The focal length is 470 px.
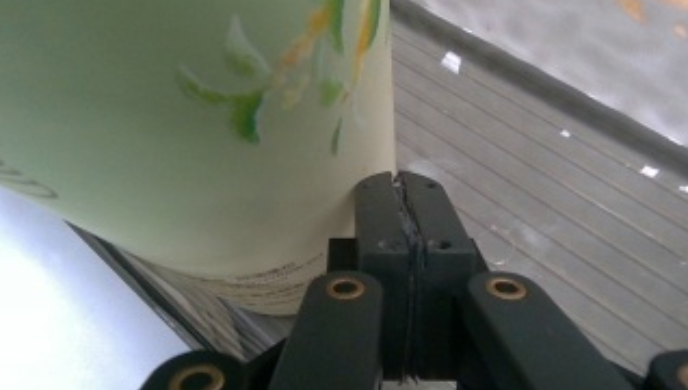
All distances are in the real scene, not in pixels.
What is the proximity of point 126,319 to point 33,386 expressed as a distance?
0.04 m

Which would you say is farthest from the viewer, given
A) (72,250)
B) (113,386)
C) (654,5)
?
(72,250)

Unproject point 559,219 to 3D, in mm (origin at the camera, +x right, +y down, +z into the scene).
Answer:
(77, 9, 166)

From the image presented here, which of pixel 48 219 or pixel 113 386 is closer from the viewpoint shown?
pixel 113 386

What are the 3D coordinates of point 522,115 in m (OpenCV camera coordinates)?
(0.070, -0.031, 0.183)

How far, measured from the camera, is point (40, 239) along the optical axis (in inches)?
7.51

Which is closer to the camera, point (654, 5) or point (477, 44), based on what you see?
point (654, 5)

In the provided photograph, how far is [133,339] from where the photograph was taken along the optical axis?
17.1cm

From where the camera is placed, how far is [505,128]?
182 millimetres

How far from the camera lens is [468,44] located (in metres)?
0.20

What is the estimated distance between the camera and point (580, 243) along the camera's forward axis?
0.532ft

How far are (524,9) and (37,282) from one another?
0.21m

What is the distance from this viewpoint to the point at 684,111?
0.519 ft

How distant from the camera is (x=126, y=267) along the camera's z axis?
7.15 inches

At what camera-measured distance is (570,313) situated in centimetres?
15.4

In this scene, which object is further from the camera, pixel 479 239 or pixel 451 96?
pixel 451 96

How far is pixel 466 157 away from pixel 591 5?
0.216 ft

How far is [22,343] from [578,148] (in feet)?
0.72

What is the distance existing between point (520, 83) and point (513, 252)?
2.78 inches

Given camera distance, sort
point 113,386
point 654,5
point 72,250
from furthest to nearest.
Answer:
point 72,250, point 113,386, point 654,5

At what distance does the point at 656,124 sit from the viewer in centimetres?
17.0

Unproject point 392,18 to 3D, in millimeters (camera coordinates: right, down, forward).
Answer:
(22, -79, 208)
